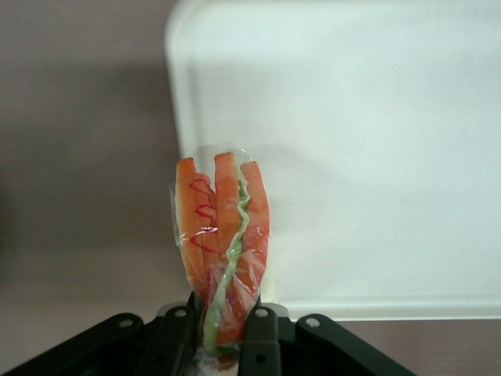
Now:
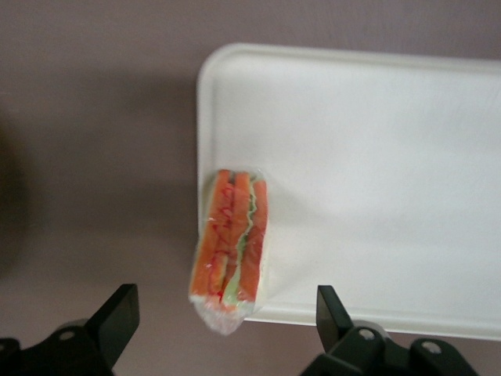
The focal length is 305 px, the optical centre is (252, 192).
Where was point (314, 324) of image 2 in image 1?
[337, 319]
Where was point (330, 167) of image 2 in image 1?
[338, 137]
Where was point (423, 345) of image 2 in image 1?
on the gripper
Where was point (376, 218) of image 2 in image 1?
[398, 193]
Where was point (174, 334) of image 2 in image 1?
hidden
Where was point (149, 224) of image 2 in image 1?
[135, 229]
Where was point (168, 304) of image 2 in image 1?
hidden
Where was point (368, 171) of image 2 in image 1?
[384, 138]
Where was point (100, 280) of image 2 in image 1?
[92, 296]
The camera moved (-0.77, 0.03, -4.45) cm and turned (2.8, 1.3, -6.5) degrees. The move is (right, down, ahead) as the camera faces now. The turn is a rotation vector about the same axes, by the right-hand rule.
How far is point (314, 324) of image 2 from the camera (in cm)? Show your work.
Match in image 1: (337, 319)
Lens distortion: small
Corrected for the turn = (337, 319) rotated by (-2.8, -1.3, 6.5) degrees = (315, 345)
Disparity in y = 345 - 324 = 21 px
Pixels from centre = 345 - 192 = 153 px
Depth = (focal length * move down - pixels from centre * move ahead) / disparity = (305 * 0.03 - 153 * (-4.45)) / 21 = (9.15 - (-680.85)) / 21 = 690 / 21 = 32.9 cm
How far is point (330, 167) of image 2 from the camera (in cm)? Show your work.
Match in image 1: (338, 137)
Lens distortion: small
Corrected for the turn = (338, 137) rotated by (-2.8, -1.3, 6.5) degrees = (335, 162)
Disparity in x = 335 - 330 = 5 px, too small to triangulate
Estimated depth: about 27.0 cm
